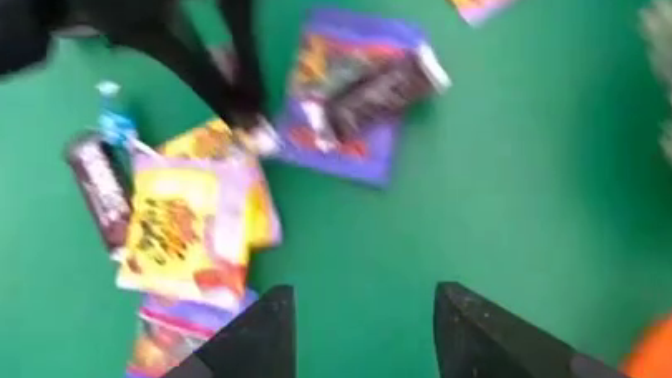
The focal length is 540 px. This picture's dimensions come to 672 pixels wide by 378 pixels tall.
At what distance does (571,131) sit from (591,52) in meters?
0.047

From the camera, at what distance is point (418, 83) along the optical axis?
0.292 metres

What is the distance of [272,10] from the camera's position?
0.344m

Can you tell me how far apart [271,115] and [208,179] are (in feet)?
0.184

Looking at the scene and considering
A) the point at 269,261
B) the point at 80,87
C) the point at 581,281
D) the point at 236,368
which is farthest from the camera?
the point at 80,87

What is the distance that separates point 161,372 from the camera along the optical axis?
0.971 feet

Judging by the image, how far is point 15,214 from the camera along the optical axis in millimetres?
342

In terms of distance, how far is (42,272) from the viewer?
330 millimetres

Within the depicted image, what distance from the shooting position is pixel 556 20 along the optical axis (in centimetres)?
31.5

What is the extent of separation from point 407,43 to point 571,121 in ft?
0.326

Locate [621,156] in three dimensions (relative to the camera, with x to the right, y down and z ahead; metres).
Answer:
(0.151, -0.017, 0.294)

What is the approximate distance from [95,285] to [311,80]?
182mm

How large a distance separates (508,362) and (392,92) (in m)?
0.233

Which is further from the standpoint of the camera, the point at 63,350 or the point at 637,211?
the point at 63,350

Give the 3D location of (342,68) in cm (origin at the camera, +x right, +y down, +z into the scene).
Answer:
(0.3, -7.0, 32.2)

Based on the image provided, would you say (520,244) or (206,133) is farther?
(206,133)

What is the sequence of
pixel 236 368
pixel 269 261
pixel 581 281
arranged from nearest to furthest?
pixel 236 368
pixel 581 281
pixel 269 261

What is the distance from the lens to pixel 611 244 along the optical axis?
0.937 feet

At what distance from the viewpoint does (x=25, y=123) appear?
1.164ft

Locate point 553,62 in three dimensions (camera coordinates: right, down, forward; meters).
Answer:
(0.120, -0.070, 0.311)

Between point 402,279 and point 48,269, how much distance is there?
220 millimetres

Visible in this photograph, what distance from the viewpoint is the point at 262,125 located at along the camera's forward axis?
11.34 inches
